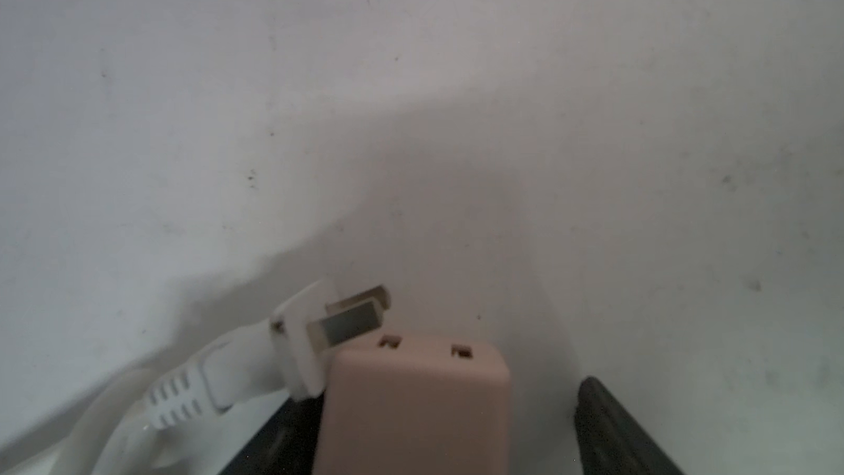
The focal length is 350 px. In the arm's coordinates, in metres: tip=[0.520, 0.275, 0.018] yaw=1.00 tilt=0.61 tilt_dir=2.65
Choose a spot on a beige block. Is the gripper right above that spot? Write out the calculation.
Beige block: pixel (413, 424)
Where the gripper would land: (447, 395)
Error right in the picture ≈ -0.007 m
Error up in the picture ≈ 0.002 m
Picture right, in the arm's axes = (cos(yaw), sin(yaw)) = (cos(1.00), sin(1.00)) = (0.540, 0.841)
Picture up, in the arm's axes = (-sin(yaw), cos(yaw)) = (-0.841, 0.540)
Move = error right × picture right + error up × picture up = -0.007 × (0.540, 0.841) + 0.002 × (-0.841, 0.540) = (-0.005, -0.005) m
Target = tip + move = (0.520, 0.275) + (-0.005, -0.005) = (0.515, 0.270) m
Distance to move = √((-0.005)² + (-0.005)²) = 0.007 m
Lined up (within 0.02 m)? 0.007 < 0.02, so yes
